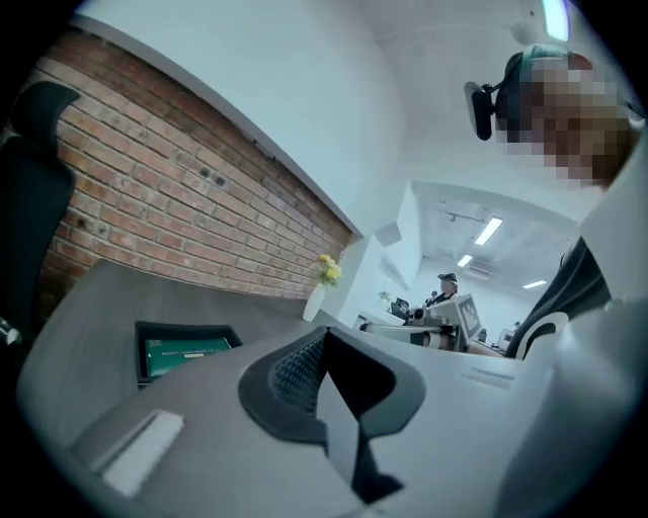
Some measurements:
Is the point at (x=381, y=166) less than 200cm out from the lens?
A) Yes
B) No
A

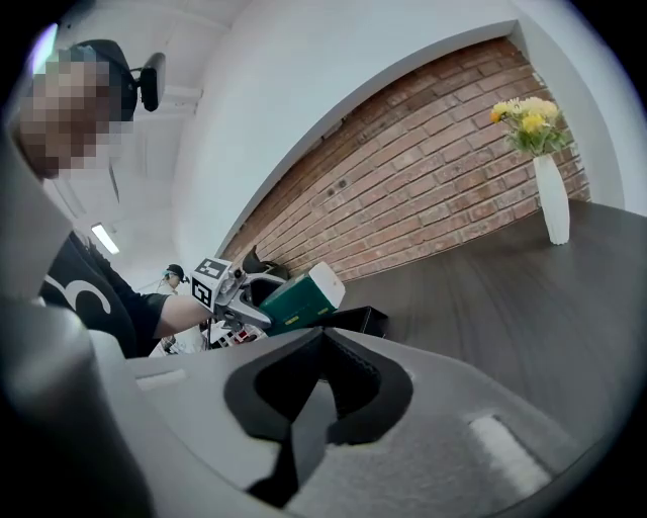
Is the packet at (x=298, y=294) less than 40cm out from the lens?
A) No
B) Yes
B

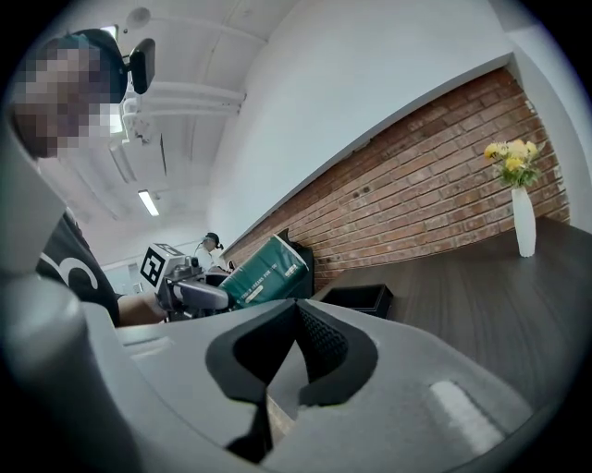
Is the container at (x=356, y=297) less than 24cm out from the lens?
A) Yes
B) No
B

